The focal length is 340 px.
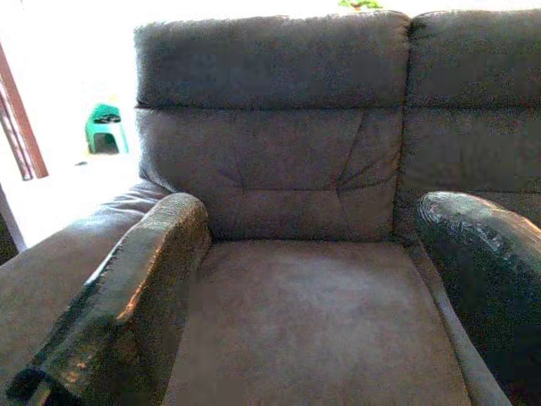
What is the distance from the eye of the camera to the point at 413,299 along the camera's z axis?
0.605 meters

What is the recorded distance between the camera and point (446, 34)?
712mm

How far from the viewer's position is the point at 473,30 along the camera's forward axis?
2.280ft

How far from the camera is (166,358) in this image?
0.069 meters

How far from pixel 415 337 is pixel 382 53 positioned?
56.6 cm

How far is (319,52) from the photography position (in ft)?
2.392

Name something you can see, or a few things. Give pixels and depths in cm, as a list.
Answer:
- seat cushion [313, 321]: 54.9 cm

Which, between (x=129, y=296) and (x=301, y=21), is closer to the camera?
(x=129, y=296)

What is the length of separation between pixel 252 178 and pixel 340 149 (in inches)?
8.38

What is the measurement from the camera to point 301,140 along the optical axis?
0.777 m

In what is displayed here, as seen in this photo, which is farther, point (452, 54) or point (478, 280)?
point (452, 54)

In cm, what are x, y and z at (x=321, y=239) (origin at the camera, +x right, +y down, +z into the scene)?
(13.0, 10.1, 80.2)

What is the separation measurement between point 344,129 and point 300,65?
0.173 meters

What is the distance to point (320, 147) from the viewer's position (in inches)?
30.54

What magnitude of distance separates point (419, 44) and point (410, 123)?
169 millimetres

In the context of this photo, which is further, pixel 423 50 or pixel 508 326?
pixel 423 50

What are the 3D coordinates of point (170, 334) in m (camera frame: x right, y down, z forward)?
(-0.020, 0.028, 0.070)

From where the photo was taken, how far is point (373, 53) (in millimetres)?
726
